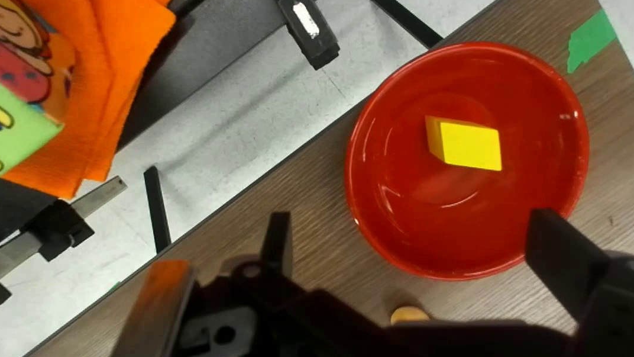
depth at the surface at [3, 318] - 114.4 centimeters
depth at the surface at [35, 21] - 23.0 centimeters
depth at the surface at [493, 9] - 32.1 centimeters
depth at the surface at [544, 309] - 38.9 centimeters
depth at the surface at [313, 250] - 36.5 centimeters
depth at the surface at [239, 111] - 102.9 centimeters
